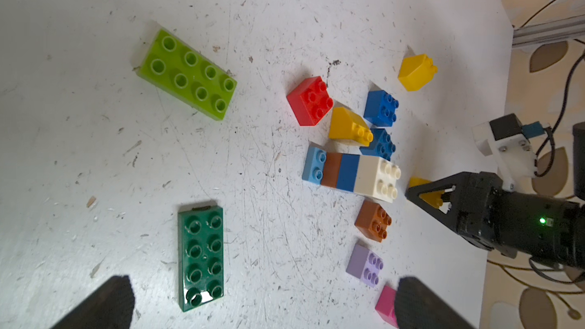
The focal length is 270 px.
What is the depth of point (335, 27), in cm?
28.8
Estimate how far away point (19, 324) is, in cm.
14.5
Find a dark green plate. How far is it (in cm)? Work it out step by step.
Location: (200, 256)
Edges: (201, 206), (203, 304)
Apparent size = √((203 − 201)² + (304 − 206)²) = 98 px
Actual size ≈ 6.6 cm
Depth = focal length × actual size / apparent size = 270 × 6.6 / 98 = 18.2 cm
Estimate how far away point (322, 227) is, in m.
0.28
